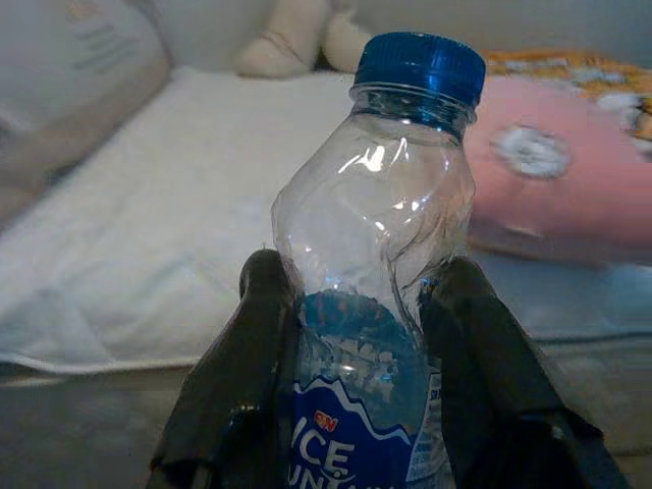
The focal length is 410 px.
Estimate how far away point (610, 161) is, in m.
0.426
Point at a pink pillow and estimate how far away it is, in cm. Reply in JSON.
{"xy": [564, 182], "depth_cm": 40.9}
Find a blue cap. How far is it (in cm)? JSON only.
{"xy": [433, 63], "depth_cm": 7.6}
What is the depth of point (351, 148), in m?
0.091
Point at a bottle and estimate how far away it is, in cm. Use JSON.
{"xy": [370, 216], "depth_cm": 8.9}
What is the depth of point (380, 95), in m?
0.084
